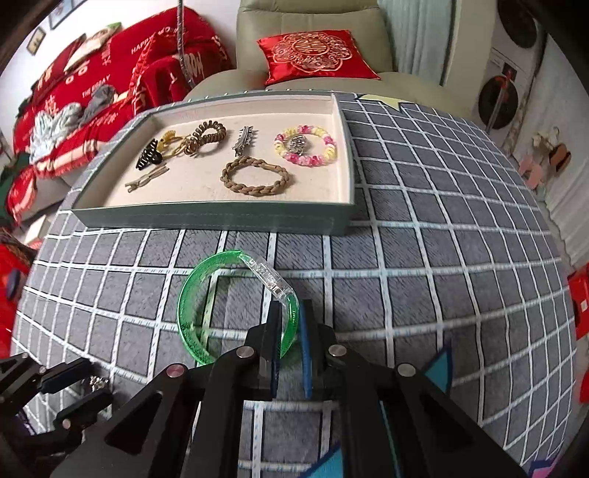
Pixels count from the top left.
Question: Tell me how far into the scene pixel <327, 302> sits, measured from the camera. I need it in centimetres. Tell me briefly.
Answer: 14.0 centimetres.

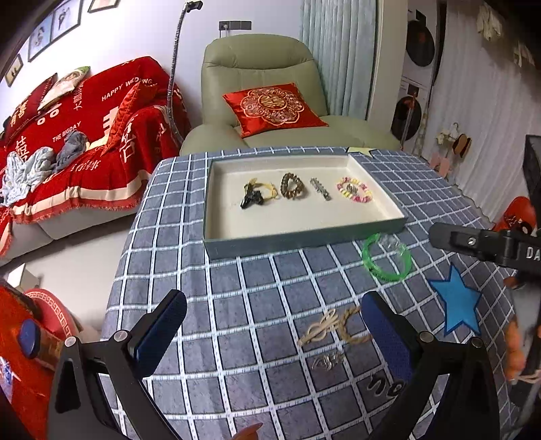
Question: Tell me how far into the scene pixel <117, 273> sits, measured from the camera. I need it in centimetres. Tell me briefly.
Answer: 22.0 centimetres.

